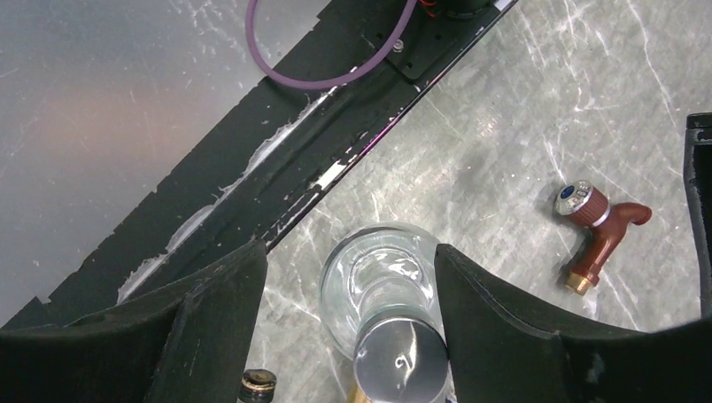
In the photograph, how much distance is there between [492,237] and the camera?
0.373 m

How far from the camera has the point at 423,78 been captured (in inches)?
14.77

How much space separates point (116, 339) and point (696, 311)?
49.7cm

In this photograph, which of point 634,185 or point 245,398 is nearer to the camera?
point 245,398

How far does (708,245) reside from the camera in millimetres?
135

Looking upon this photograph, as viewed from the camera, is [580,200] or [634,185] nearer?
[580,200]

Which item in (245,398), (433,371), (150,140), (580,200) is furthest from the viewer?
(150,140)

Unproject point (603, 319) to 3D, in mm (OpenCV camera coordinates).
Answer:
(244, 116, 371)

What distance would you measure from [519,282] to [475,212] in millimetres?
81

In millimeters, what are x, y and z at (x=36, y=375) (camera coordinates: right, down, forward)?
(-41, 22, 50)

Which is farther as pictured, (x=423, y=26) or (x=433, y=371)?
(x=423, y=26)

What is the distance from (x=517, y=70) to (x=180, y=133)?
13.25 inches

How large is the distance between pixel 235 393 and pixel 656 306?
42.5 cm

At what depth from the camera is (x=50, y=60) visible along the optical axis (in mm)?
373

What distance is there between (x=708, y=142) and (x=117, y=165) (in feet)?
1.389

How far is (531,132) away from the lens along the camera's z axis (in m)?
0.377

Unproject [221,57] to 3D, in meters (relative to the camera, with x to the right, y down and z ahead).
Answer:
(-0.130, -0.140, 0.374)

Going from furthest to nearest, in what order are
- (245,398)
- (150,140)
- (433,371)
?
(150,140)
(245,398)
(433,371)

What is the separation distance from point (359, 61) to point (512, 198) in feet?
0.658

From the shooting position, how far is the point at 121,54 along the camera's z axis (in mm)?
373

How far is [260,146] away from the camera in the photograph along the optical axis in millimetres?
369

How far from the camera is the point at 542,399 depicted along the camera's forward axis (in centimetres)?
6.0

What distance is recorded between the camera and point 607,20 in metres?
0.382
